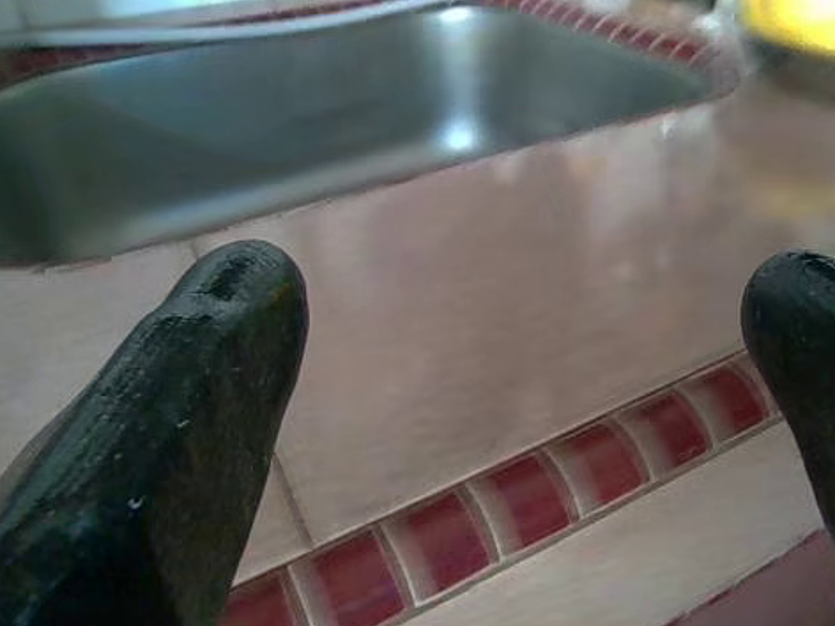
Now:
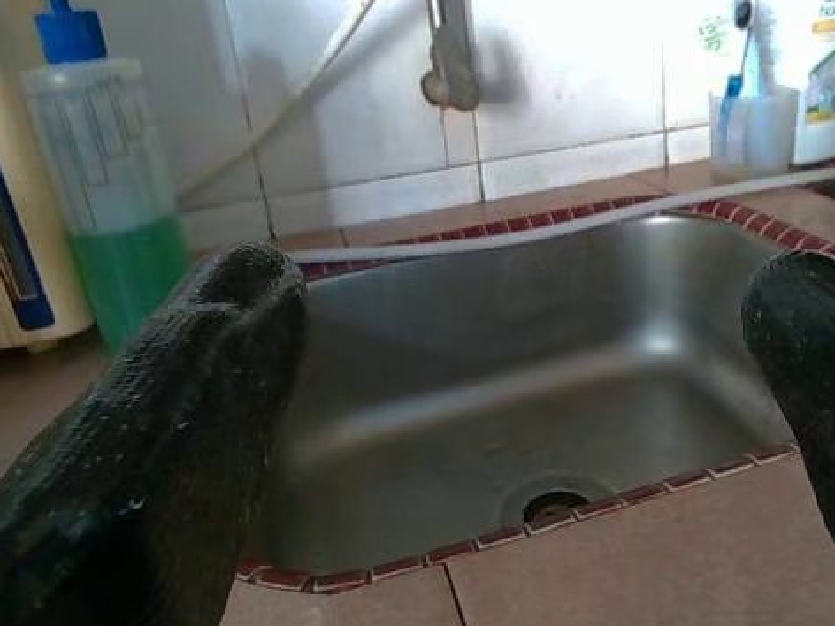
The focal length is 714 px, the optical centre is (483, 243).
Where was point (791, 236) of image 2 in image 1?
[573, 15]
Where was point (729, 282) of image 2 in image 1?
[522, 70]
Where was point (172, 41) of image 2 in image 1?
out of view
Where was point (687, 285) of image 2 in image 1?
[483, 79]
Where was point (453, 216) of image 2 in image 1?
[240, 7]
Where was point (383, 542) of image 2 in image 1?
hidden
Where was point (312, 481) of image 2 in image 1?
hidden
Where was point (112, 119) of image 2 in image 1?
out of view
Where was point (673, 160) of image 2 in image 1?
out of view
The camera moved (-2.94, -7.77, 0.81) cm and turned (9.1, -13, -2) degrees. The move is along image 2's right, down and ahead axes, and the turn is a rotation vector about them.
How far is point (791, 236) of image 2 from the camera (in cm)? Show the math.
Match in image 1: (573, 15)
Lens distortion: small
Without the rotation = (573, 15) rotated by (-9.1, 13, 2) degrees = (745, 132)
Shift in y = 132 − 236 = -104 px
Pixels from centre = 132 − 243 = -111 px
Depth = (focal length × move down − pixels from centre × move ahead) ÷ shift = (714 × (-7.77) − (-111) × 0.81) ÷ (-104) = (-5547.78 − (-89.91)) ÷ (-104) = -5457.87 ÷ (-104) = 52.5 cm
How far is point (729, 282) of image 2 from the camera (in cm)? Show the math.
Match in image 1: (522, 70)
Lens distortion: small
Without the rotation = (522, 70) rotated by (-9.1, 13, 2) degrees = (691, 187)
Shift in y = 187 − 282 = -95 px
Pixels from centre = 187 − 243 = -56 px
Depth = (focal length × move down − pixels from centre × move ahead) ÷ shift = (714 × (-7.77) − (-56) × 0.81) ÷ (-95) = (-5547.78 − (-45.36)) ÷ (-95) = -5502.42 ÷ (-95) = 57.9 cm
